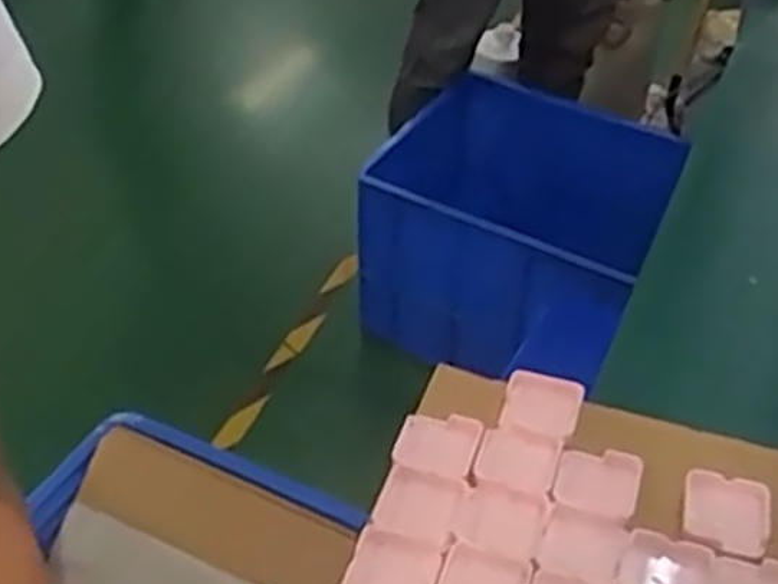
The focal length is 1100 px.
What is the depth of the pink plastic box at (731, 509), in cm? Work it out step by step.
Edges: (721, 474), (722, 552)
Physical span ≈ 5.8 cm
Apparent span = √((722 − 721)² + (552 − 474)²) = 78 px
Distance = focal length × physical span / apparent span = 1100 × 5.8 / 78 = 81.8 cm
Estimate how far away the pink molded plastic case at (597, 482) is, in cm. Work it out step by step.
Edges: (557, 470), (639, 492)
Physical span ≈ 6.5 cm
Apparent span = √((639 − 557)² + (492 − 470)²) = 85 px
Distance = focal length × physical span / apparent span = 1100 × 6.5 / 85 = 84.1 cm
